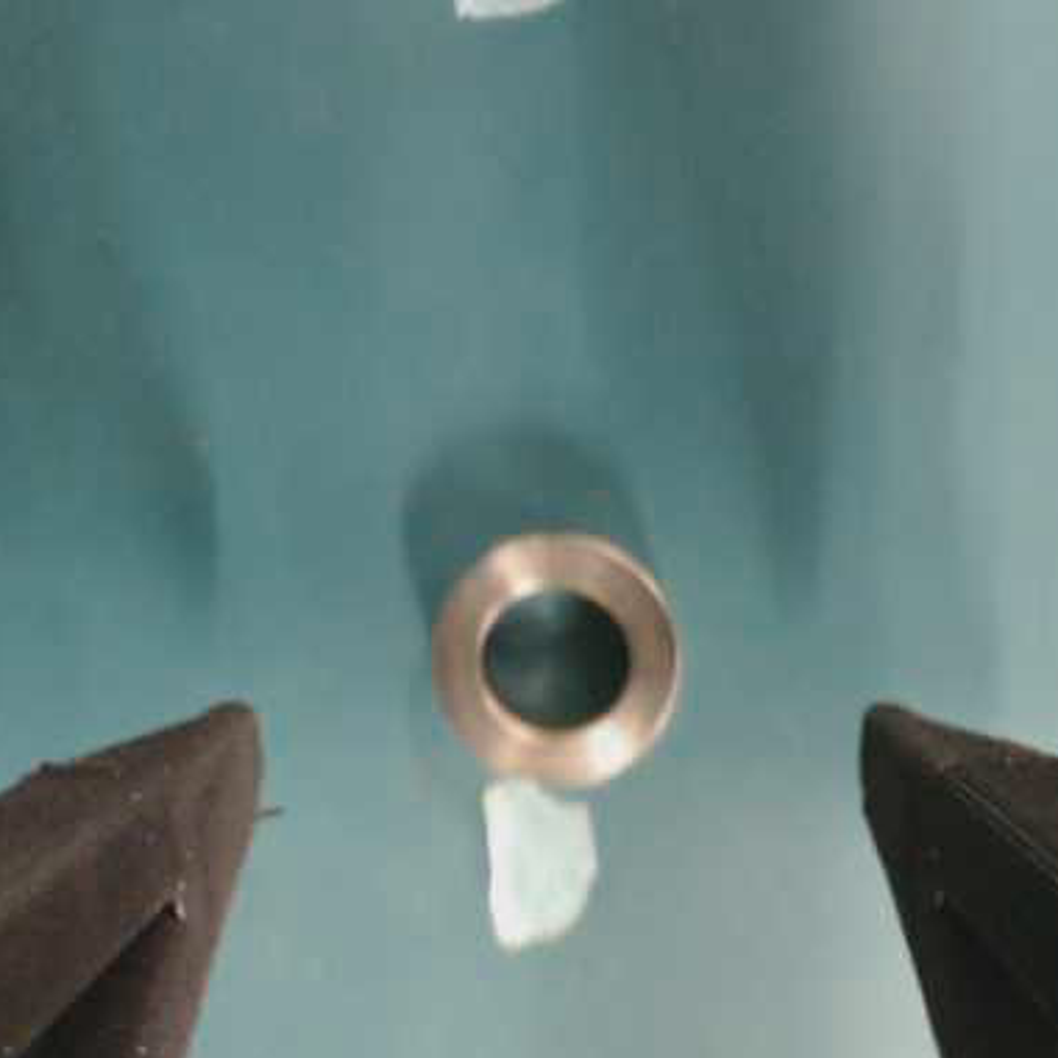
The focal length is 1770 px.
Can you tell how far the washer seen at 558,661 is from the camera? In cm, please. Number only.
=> 17.4
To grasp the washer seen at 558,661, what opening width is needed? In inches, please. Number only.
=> 0.9
